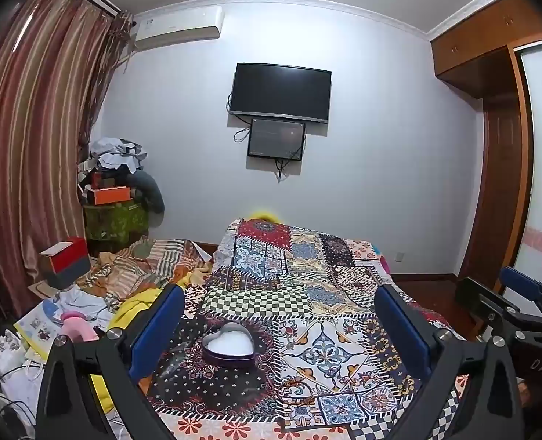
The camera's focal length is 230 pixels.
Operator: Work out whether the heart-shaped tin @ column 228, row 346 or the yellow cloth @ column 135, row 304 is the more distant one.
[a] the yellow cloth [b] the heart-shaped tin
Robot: [a]
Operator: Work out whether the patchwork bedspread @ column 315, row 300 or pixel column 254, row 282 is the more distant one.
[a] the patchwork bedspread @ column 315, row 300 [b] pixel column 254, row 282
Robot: [b]
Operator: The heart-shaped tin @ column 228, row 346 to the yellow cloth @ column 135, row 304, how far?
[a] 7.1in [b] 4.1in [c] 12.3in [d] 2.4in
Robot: [c]
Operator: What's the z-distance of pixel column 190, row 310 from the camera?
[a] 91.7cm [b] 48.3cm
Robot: [b]
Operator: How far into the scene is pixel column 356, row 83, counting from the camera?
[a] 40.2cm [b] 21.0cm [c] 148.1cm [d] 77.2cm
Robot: [c]
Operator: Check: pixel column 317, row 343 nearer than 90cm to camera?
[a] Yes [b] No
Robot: [a]
